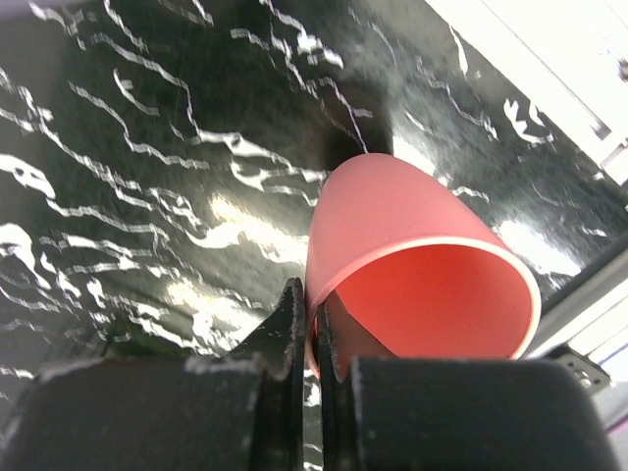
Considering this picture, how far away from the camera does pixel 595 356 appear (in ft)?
1.083

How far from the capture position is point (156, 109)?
213 millimetres

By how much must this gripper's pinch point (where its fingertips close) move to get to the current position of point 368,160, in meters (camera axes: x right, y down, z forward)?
(0.027, -0.059, 0.043)

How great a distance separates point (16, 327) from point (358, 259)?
301 millimetres

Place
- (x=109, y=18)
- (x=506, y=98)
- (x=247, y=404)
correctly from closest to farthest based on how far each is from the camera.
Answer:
(x=247, y=404) → (x=109, y=18) → (x=506, y=98)

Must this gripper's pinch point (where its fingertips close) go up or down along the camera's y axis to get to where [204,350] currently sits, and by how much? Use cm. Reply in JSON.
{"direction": "down", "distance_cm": 6.9}

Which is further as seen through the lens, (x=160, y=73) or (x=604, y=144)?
(x=604, y=144)

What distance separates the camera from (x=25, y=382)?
1.30 inches

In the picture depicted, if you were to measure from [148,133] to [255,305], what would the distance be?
138 millimetres

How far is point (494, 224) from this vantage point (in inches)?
10.29

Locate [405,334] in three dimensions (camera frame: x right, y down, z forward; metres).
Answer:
(0.039, 0.041, 0.169)

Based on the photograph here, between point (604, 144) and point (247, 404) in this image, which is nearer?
point (247, 404)

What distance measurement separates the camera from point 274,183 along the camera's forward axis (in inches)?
9.37

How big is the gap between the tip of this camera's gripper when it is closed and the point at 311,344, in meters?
0.027

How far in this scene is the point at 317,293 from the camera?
11.4 centimetres

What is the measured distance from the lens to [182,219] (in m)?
0.247

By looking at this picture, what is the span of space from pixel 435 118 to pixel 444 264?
9.4cm

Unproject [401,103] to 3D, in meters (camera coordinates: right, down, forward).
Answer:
(0.048, -0.077, 0.218)

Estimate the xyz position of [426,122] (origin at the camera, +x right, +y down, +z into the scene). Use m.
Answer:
(0.063, -0.069, 0.224)

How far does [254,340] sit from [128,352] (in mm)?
261

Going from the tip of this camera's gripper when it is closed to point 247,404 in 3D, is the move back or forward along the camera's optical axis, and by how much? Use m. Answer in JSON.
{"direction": "back", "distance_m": 0.106}

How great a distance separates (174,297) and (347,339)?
0.219 metres

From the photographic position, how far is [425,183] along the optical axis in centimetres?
14.6

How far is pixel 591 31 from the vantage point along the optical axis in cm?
20.8

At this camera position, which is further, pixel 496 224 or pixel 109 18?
pixel 496 224

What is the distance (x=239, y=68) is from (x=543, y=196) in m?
0.207

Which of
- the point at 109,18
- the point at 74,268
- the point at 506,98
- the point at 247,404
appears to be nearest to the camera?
the point at 247,404
